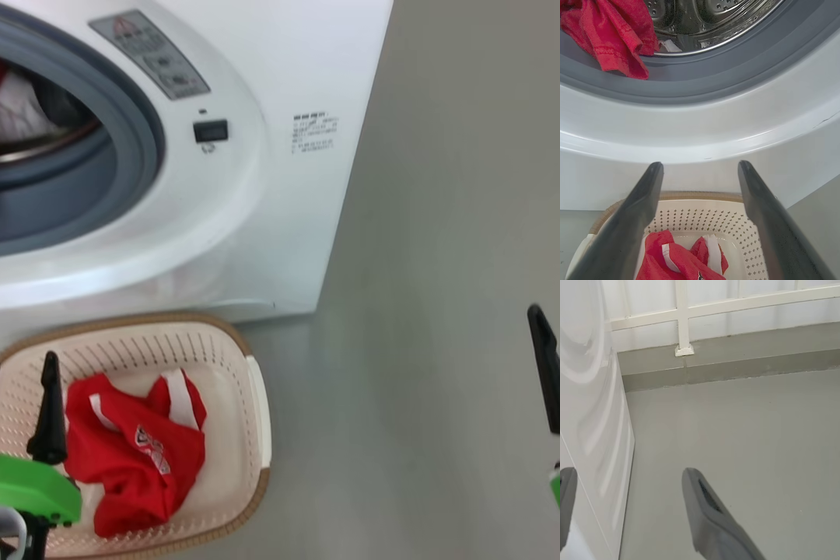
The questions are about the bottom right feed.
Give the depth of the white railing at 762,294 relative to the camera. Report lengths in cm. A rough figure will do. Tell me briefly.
The distance between the lens and the white railing at 762,294 is 118 cm.
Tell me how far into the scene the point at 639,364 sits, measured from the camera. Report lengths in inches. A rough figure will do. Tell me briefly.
The distance between the lens and the point at 639,364 is 45 in.
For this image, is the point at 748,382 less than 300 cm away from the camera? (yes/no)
Yes
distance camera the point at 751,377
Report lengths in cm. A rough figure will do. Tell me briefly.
The range from the camera to the point at 751,377 is 114 cm.
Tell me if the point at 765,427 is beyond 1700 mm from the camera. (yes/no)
No
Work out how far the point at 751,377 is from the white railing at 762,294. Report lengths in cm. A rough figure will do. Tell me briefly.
Going straight from the point at 751,377 to the white railing at 762,294 covers 32 cm.
